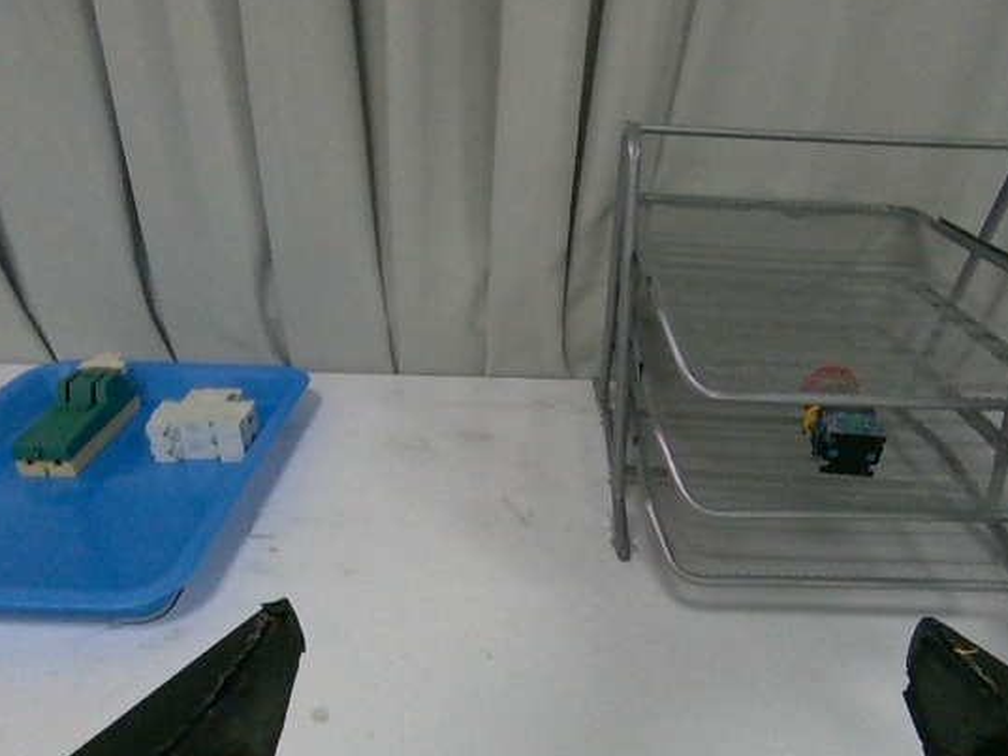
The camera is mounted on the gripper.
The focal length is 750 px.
Which of the image's two halves, right or left, should you print if you want the green-and-cream block at (79, 416) out of the print?
1: left
2: right
2: right
Suppose the image is mirrored across its vertical midline. Is the flat blue tray at (94, 519) then right or left of centre?
1: right
2: left
1: right
Is the green-and-cream block at (79, 416) closer to the right or left edge of the photo?
1: left
2: right
1: left
